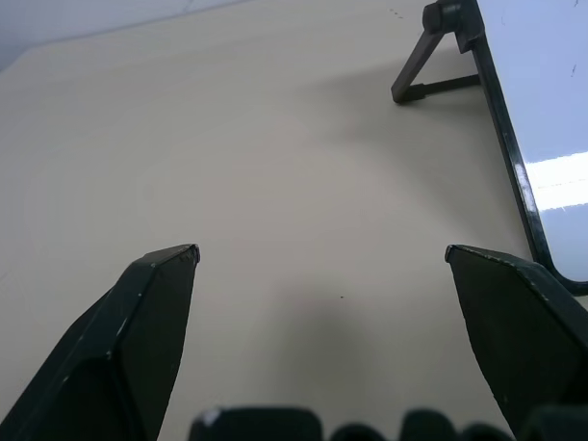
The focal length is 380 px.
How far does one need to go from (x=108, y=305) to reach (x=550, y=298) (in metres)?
0.078

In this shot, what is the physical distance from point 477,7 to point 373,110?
0.294 feet

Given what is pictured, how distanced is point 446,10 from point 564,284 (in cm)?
11.8

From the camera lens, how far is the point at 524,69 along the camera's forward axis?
15.3 cm

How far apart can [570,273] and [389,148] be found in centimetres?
10.7

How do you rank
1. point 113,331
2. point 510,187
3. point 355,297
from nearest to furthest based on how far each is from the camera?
point 113,331, point 355,297, point 510,187

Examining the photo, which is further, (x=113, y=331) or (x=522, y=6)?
(x=522, y=6)

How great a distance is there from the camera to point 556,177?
14.4 centimetres

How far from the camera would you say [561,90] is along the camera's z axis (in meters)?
0.151

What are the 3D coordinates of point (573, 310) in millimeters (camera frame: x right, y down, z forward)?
(48, 16, 65)

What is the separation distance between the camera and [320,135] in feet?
0.756

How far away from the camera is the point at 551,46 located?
0.154 meters

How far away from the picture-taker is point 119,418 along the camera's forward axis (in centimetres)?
6.4

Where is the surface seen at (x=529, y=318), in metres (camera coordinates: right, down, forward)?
(0.044, 0.018, 0.069)

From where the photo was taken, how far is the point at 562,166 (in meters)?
0.145

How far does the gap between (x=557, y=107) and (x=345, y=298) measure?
114 millimetres

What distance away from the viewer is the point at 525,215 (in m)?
0.143

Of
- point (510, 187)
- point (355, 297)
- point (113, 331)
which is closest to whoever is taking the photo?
point (113, 331)

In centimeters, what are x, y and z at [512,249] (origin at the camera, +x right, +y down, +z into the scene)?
(9.4, 1.3, 16.2)

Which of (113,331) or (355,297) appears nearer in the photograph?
(113,331)

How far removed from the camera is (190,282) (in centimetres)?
9.6

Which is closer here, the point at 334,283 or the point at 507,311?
the point at 507,311
